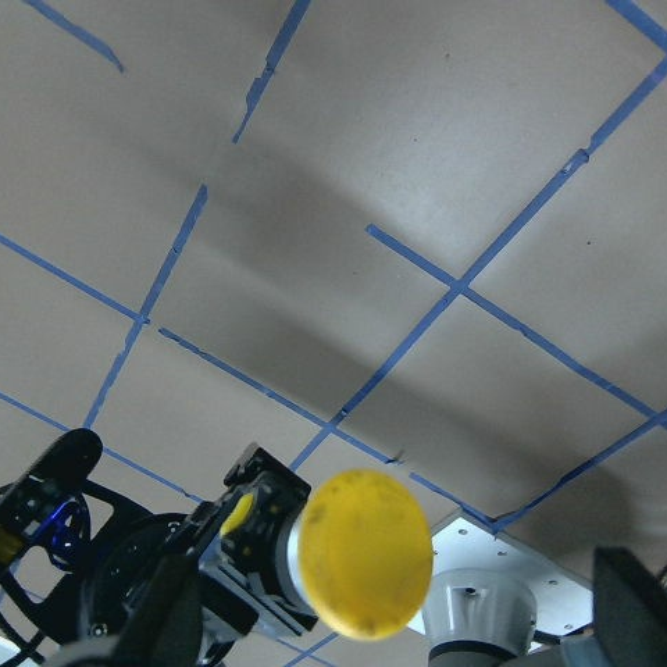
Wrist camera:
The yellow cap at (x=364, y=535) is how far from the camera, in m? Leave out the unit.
0.176
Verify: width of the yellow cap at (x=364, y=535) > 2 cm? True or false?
True.
